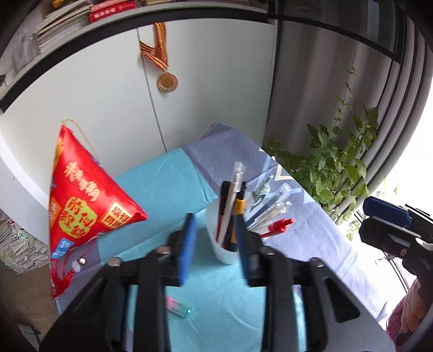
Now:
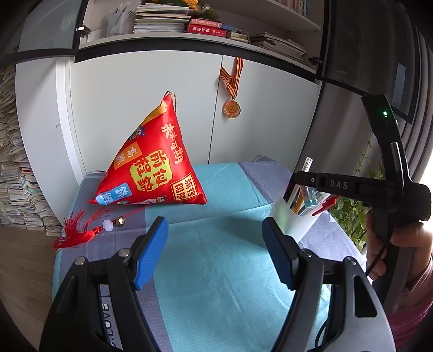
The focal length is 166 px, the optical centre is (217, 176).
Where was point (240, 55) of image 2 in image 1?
[158, 19]
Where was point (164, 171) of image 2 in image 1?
[86, 214]
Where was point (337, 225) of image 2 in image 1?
[314, 206]
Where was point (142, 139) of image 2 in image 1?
[56, 191]
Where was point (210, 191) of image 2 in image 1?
[151, 200]
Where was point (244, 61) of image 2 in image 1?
[166, 24]
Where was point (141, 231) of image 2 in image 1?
[98, 267]
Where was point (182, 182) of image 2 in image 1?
[109, 214]
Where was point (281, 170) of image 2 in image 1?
[238, 140]
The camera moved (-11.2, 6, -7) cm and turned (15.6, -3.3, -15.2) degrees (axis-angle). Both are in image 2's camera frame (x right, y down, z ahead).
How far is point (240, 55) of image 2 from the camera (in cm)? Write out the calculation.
Same point in image 1: (158, 19)
Lens distortion: too large to triangulate
Estimated depth ≈ 47.1 cm
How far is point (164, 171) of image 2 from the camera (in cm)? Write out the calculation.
Same point in image 1: (86, 214)
Lens distortion: too large to triangulate
Estimated depth ≈ 24.7 cm
